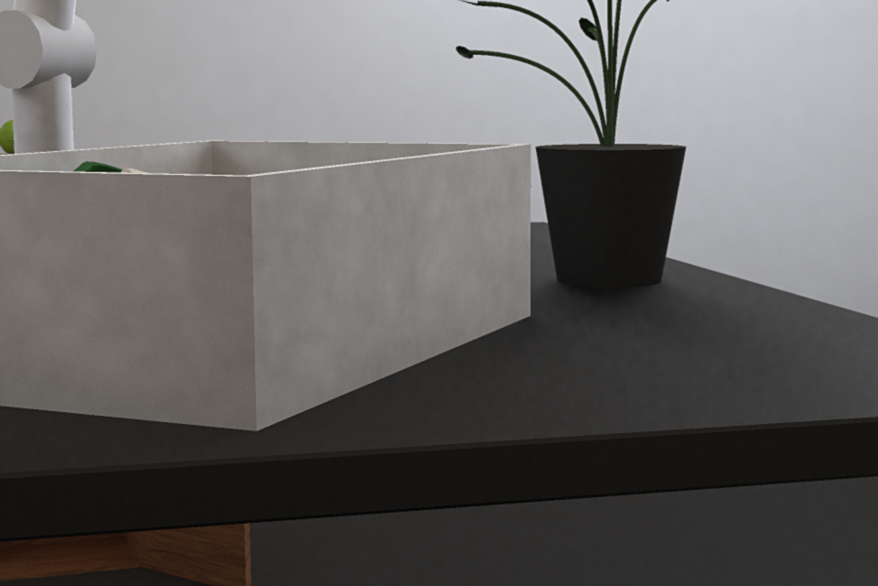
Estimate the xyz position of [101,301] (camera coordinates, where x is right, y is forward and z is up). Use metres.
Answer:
(-0.166, 0.734, -0.004)

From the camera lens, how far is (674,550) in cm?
307.1

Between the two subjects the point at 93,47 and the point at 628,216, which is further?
the point at 93,47

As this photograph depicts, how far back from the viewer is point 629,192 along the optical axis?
1.173 metres

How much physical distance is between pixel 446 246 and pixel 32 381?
0.883ft

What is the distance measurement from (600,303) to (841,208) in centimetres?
373.0

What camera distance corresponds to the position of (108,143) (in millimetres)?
3964

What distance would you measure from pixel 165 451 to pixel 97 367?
0.091 metres

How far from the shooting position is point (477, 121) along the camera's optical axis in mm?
4263

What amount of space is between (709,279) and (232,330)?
624mm

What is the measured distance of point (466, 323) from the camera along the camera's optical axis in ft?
3.102

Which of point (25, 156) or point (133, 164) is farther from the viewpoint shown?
point (133, 164)

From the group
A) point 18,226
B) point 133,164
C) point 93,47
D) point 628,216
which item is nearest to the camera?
point 18,226

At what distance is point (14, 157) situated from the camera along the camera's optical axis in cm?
92.3

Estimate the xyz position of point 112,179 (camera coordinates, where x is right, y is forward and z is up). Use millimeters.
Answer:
(-158, 723, 55)

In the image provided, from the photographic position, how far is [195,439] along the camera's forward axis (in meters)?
0.691

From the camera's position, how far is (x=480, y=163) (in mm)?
953

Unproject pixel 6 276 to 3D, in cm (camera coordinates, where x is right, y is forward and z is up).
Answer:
(-21.8, 75.5, 0.9)

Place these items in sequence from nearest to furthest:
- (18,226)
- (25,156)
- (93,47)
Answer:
(18,226), (25,156), (93,47)

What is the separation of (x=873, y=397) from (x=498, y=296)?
0.292 metres

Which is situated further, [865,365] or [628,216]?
[628,216]

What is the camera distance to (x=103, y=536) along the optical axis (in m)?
3.156

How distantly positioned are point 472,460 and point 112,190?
0.217 m
